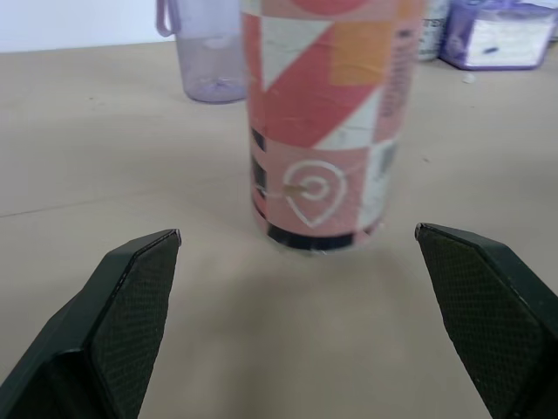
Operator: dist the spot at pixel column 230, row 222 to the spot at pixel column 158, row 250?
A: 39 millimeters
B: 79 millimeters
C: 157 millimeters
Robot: B
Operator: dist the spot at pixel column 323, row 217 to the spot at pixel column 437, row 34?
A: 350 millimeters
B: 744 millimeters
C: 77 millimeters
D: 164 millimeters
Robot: A
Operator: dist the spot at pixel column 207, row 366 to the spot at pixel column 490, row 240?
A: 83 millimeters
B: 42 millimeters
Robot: A
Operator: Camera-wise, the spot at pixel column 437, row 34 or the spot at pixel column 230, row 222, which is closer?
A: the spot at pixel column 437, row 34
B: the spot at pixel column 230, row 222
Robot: B
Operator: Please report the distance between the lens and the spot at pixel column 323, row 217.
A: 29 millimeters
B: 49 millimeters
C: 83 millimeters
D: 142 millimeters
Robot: D
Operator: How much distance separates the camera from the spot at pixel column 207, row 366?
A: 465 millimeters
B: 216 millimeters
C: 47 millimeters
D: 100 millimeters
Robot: D
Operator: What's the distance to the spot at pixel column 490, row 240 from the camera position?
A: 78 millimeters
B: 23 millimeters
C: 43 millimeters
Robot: A
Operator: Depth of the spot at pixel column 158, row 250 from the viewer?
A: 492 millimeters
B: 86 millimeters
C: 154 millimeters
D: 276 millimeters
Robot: B
